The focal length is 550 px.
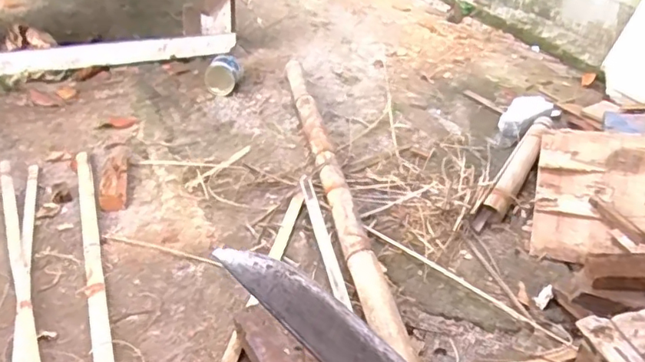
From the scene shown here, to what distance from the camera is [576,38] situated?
2.242 metres

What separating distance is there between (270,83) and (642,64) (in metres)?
1.273

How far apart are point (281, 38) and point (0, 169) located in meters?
1.279

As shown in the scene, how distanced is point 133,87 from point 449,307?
4.084ft

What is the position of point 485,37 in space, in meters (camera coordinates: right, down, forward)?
(0.714, -0.630, 2.428)

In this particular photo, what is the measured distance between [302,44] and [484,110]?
84.1 cm

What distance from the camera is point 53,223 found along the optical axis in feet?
4.213

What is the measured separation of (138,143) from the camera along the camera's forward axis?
1553mm

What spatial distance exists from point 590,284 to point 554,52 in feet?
4.870

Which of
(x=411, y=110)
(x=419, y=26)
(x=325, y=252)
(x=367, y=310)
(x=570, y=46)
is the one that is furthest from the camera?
(x=419, y=26)

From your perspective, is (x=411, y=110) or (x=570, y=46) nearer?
(x=411, y=110)

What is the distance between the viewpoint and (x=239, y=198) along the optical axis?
136.2 centimetres

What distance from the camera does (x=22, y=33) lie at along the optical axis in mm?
1910

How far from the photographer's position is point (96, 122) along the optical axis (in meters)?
1.701

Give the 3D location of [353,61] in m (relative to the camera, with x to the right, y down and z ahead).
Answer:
(0.121, -0.464, 2.155)

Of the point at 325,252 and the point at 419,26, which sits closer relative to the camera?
the point at 325,252

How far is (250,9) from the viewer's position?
2619 mm

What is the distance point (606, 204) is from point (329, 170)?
26.35 inches

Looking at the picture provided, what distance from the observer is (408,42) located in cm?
236.4

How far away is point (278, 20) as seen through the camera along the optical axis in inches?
100.35

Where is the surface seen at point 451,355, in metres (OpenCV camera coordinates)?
(0.245, 0.330, 1.050)

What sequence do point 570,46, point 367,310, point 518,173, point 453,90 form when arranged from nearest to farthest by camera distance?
point 367,310, point 518,173, point 453,90, point 570,46

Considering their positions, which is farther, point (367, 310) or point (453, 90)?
point (453, 90)
